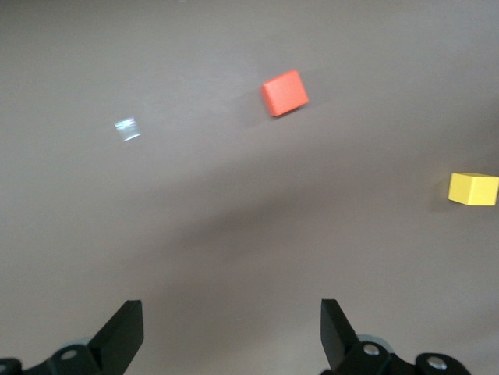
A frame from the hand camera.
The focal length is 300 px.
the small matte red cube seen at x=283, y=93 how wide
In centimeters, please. 6.2 centimeters
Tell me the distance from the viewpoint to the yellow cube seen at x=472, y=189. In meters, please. 0.501 meters
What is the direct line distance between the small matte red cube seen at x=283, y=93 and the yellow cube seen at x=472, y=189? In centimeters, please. 35.8 centimeters
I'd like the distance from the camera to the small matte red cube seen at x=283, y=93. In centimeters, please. 43.2 centimeters
